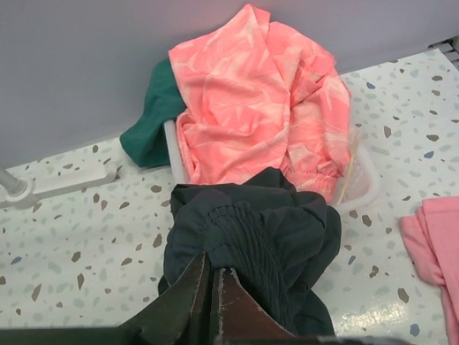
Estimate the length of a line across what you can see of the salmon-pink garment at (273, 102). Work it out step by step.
Physical size ~ 25.5 cm
Edge pixels: (184, 102), (349, 102)
Size in pixels = 349 - 184 = 165 px
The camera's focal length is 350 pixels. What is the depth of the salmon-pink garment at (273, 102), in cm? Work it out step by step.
Depth = focal length * physical size / size in pixels = 350 * 25.5 / 165 = 54.1 cm
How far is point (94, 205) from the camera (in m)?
0.61
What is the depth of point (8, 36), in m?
0.52
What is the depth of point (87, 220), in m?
0.60
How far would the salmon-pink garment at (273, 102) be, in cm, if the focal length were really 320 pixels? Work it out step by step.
Depth = focal length * physical size / size in pixels = 320 * 25.5 / 165 = 49.5 cm
